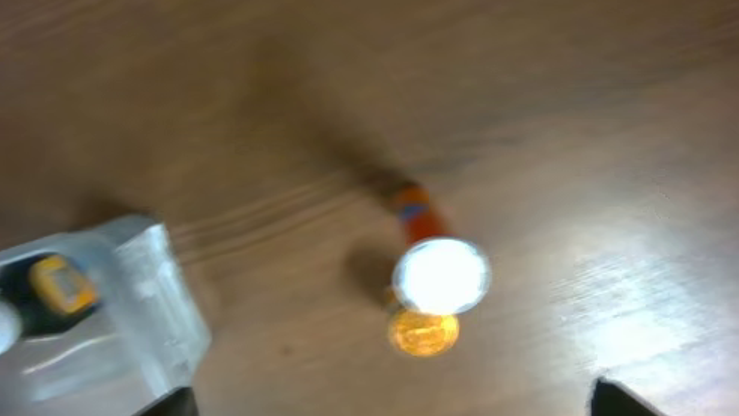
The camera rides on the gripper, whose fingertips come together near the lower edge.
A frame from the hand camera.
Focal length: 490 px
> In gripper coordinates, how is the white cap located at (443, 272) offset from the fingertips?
right 2.7 cm, then down 2.8 cm, then forward 10.8 cm
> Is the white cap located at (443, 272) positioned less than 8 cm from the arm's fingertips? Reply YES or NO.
NO
